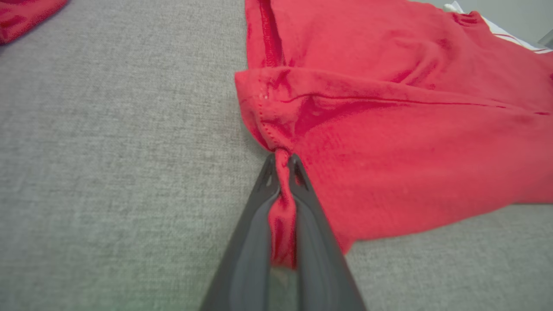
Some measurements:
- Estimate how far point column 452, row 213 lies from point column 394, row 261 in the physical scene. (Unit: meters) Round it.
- 0.04 m
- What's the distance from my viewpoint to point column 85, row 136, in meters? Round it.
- 0.09 m
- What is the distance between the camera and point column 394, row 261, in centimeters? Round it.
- 9 cm
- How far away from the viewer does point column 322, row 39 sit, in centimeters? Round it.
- 15 cm
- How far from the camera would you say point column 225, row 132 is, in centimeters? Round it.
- 10 cm
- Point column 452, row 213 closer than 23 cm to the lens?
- yes
